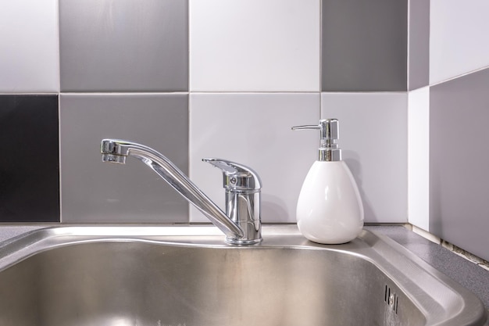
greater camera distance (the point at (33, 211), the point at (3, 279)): The point at (33, 211).
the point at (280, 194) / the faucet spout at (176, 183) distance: 8.7 inches.
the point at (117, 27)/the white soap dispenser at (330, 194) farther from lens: The point at (117, 27).
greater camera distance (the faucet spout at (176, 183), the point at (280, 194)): The point at (280, 194).
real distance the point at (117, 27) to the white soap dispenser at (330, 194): 18.5 inches.
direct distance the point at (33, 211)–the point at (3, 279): 9.1 inches.
